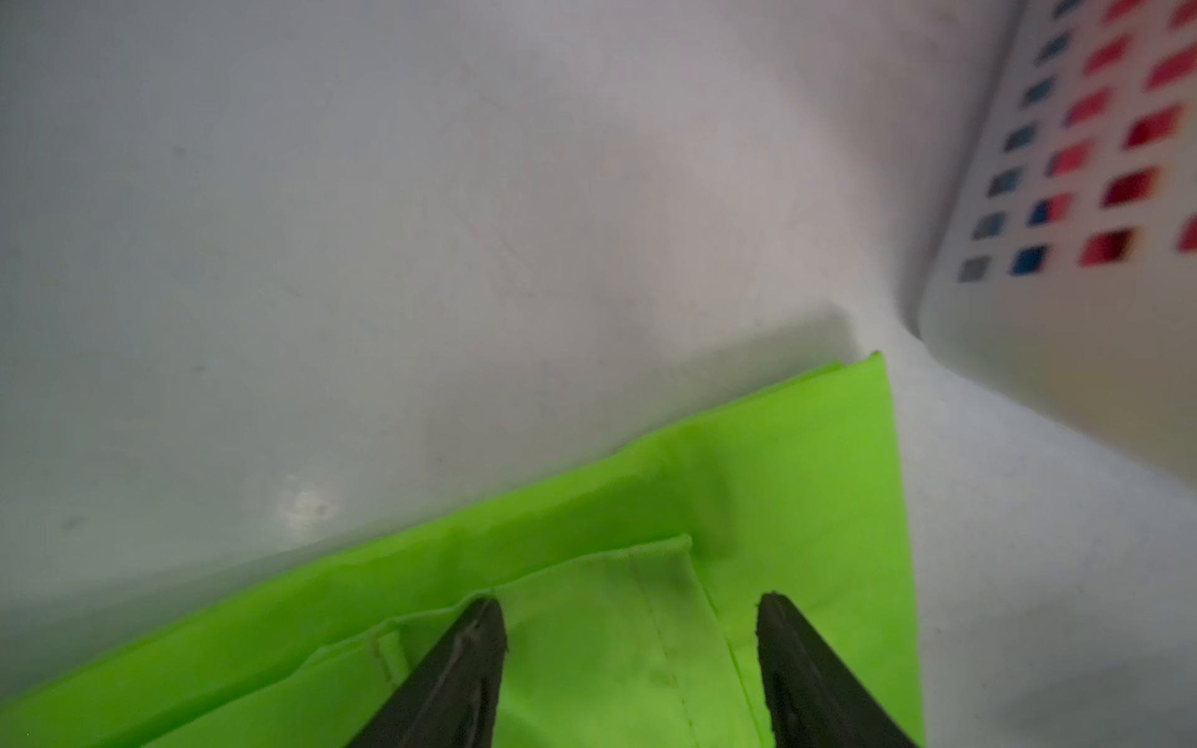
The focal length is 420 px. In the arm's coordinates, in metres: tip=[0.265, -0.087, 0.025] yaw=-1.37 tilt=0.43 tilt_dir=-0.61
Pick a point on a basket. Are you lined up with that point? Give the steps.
Basket: at (1037, 272)
Where the gripper would land: (599, 583)
Gap right in the image ≈ 0.091 m
Gap up in the image ≈ 0.070 m
Image right, in the arm's axes = (cos(yaw), sin(yaw)) = (cos(-1.37), sin(-1.37)) = (0.199, -0.980)
Image up, in the arm's axes = (-sin(yaw), cos(yaw)) = (0.980, 0.199)
Move = gap right × image right + gap up × image up = 0.091 × (0.199, -0.980) + 0.070 × (0.980, 0.199) = (0.087, -0.075) m
Target = tip + move = (0.265, -0.087) + (0.087, -0.075) = (0.352, -0.162) m
Distance to move = √(0.087² + (-0.075)²) = 0.115 m
Lined up (within 0.02 m)? 0.115 ≥ 0.02, so no
